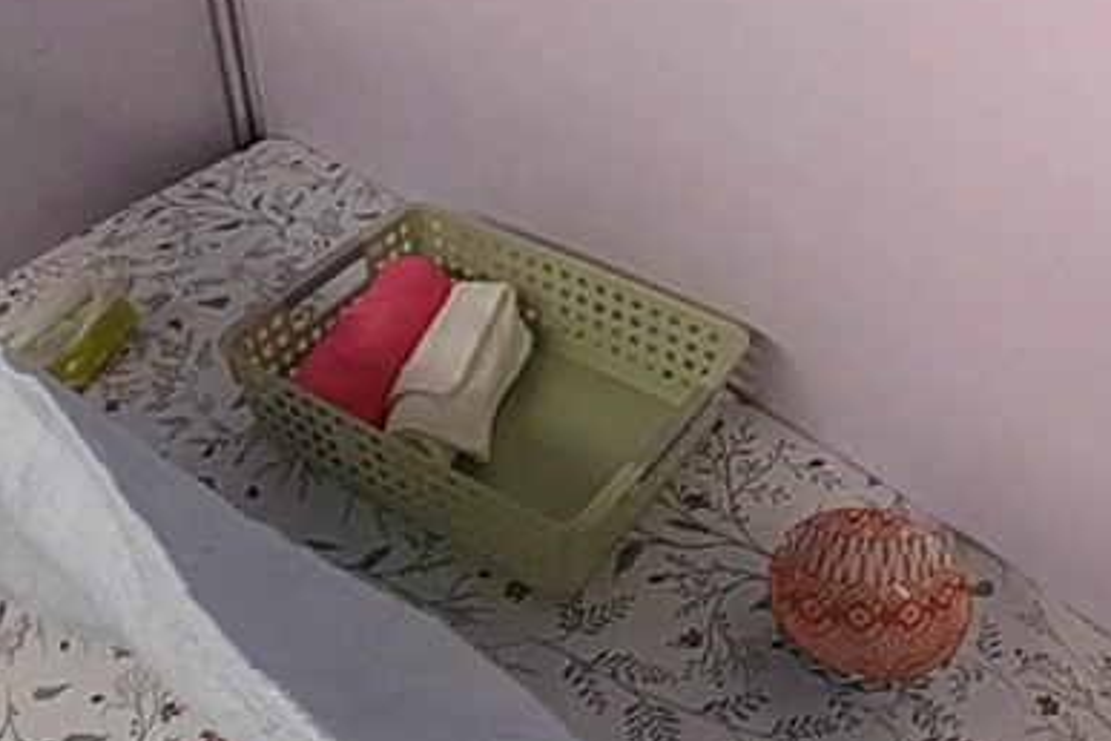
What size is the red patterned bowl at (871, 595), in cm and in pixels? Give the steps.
Physical span ≈ 10.2 cm
Edge pixels: (869, 509), (869, 682)
Apparent span = 682 − 509 = 173 px
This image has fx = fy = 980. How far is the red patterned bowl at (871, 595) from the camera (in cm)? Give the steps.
Distance = focal length × physical span ÷ apparent span = 980 × 10.2 ÷ 173 = 57.8 cm
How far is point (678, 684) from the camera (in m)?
0.546
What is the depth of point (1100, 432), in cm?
50.0
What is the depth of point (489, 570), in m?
0.595
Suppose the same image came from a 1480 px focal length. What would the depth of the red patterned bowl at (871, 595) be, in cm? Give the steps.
Distance = focal length × physical span ÷ apparent span = 1480 × 10.2 ÷ 173 = 87.3 cm
